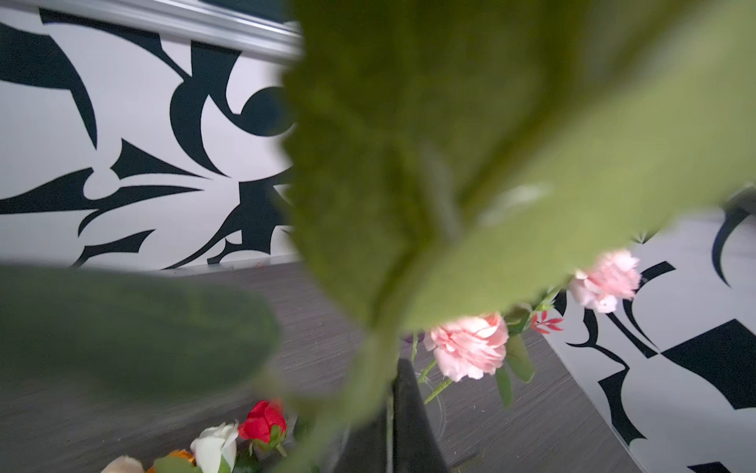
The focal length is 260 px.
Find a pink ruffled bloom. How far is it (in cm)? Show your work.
Position in the image: (466, 342)
Opposite edges: (436, 360), (508, 335)
Size in pixels = sqrt((508 - 436)^2 + (360 - 335)^2) = 76 px
Physical size ≈ 5.9 cm
Distance from the camera = focal length * physical size / size in pixels = 260 * 5.9 / 76 = 20.2 cm
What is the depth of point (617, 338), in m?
0.605
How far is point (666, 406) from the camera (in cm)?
54.2
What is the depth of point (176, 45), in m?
0.321
